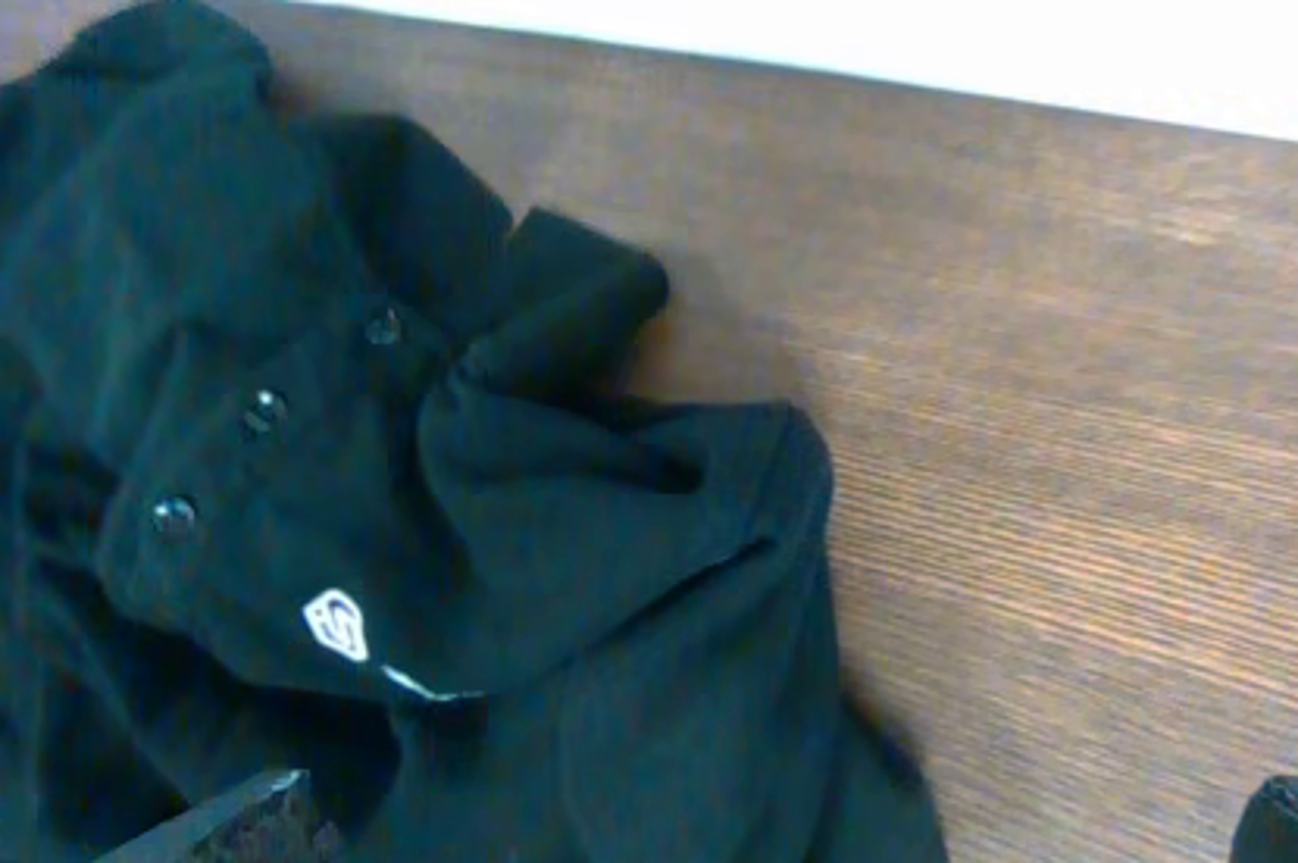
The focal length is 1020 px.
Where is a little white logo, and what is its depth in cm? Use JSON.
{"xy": [333, 614], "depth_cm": 28.9}
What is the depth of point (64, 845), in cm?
31.8
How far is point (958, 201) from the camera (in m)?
0.304
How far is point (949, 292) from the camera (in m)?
0.298
